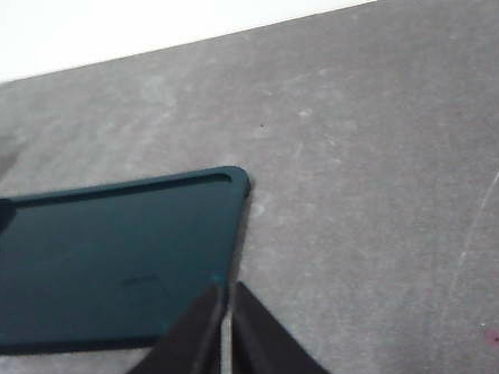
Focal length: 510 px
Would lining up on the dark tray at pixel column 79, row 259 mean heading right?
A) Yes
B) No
B) No
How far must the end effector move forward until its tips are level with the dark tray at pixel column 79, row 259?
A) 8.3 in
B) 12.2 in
A) 8.3 in
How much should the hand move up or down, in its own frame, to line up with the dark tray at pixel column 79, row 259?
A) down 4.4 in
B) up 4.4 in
A) down 4.4 in
